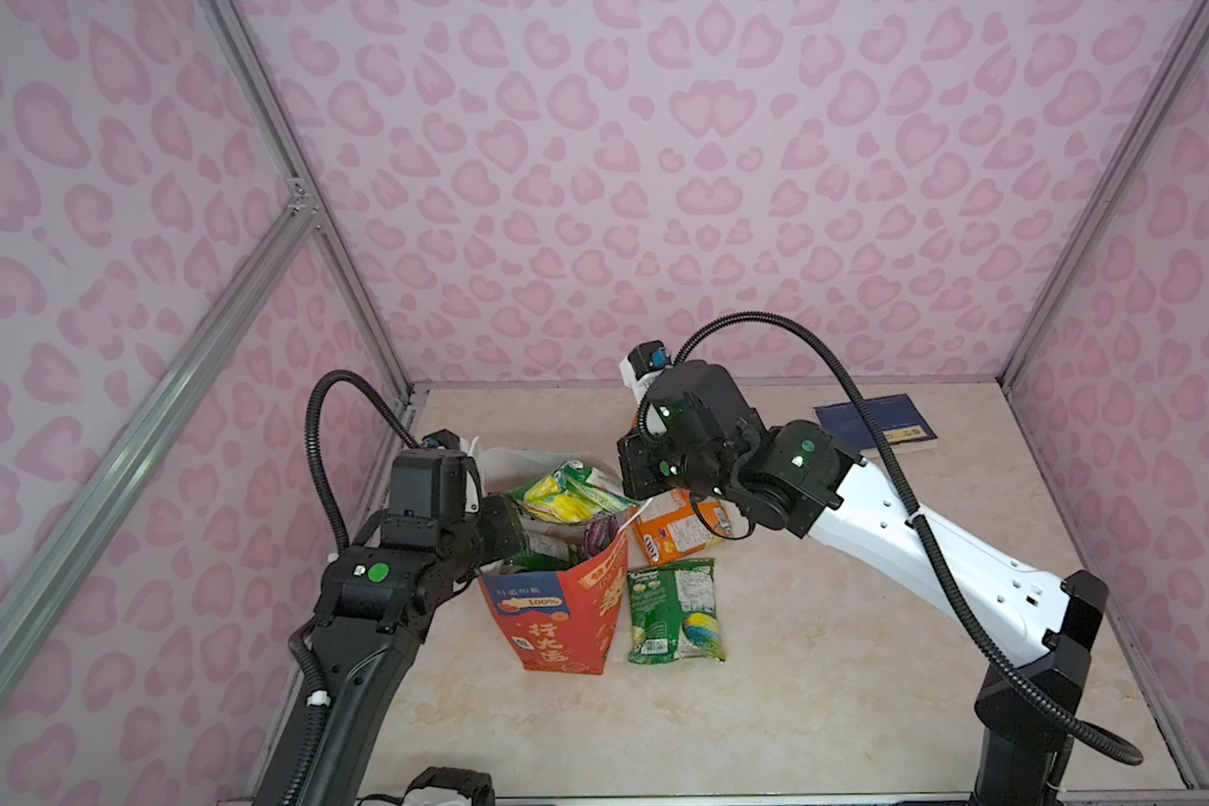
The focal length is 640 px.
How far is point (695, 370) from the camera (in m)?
0.525
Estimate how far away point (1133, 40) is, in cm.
82.4
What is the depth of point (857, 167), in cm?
95.2
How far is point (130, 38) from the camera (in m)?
0.663
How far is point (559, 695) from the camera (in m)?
0.857
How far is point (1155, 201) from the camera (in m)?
0.904
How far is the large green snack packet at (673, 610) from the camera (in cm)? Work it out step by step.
Real size: about 14.0 cm
Edges: (670, 562), (676, 659)
Size in the image = sqrt((676 - 670)^2 + (659 - 562)^2) = 97 px
Distance = focal length * real size / size in the image = 640 * 14.0 / 97 = 92.4 cm
